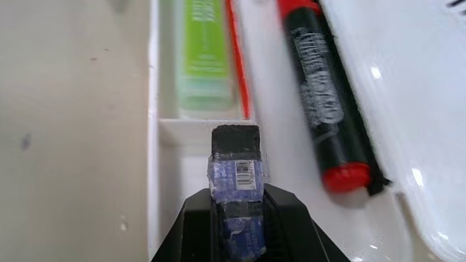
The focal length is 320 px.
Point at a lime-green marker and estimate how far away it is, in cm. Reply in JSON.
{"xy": [204, 69], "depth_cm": 13.2}
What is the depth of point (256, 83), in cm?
15.5
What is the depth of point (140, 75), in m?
0.158
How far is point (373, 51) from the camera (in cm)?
14.3
